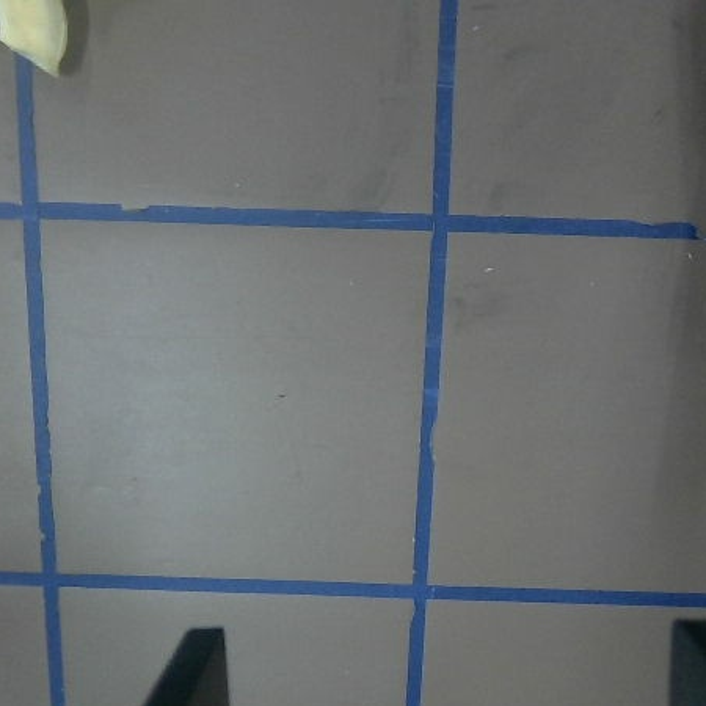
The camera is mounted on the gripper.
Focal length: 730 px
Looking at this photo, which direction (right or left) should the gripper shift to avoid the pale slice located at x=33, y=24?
Right.
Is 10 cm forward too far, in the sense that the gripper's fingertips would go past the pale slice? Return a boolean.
False
